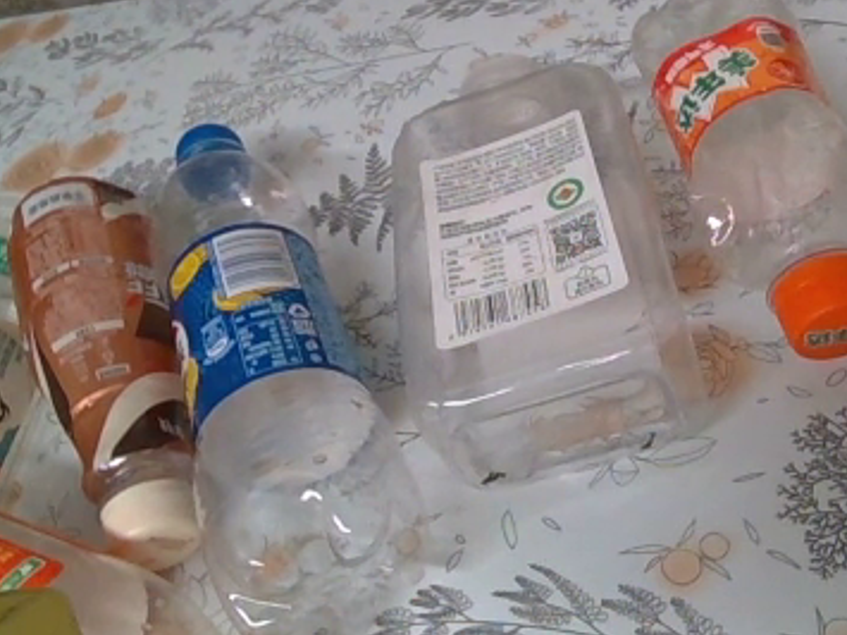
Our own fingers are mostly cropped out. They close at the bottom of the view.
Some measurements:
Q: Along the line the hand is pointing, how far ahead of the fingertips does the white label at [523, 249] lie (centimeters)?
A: 19.7 cm more.
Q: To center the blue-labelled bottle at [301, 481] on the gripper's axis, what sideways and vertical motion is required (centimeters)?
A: The in-plane displacement from the gripper axis to the blue-labelled bottle at [301, 481] amounts to 6.3 cm left and 8.7 cm down.
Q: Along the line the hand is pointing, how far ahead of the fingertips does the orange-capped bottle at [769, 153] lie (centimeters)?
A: 19.7 cm more.
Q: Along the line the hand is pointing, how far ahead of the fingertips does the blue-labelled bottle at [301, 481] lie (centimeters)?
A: 13.7 cm more.
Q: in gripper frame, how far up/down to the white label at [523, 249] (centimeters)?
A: For the arm to point straight at the white label at [523, 249], its up/down shift in the end effector's frame is 4.5 cm down.
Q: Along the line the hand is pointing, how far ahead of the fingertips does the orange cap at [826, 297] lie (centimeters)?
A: 16.3 cm more.
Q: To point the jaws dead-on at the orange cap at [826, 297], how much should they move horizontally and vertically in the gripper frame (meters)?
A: In the gripper's own frame, pointing the fingers straight at the orange cap at [826, 297] calls for a shift of 0.082 m right and 0.045 m down.
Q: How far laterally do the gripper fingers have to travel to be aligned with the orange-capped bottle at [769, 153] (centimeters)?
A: 7.1 cm right to line up with the orange-capped bottle at [769, 153].
